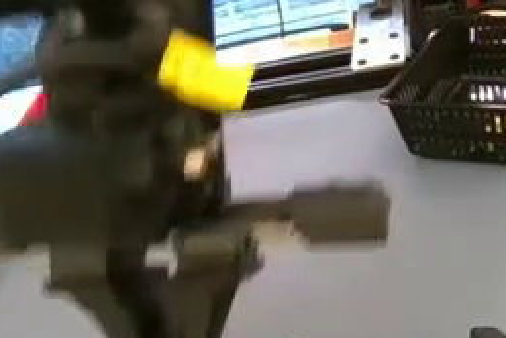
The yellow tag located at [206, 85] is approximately 1.2 in in width.
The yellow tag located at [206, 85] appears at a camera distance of 8.6 in.
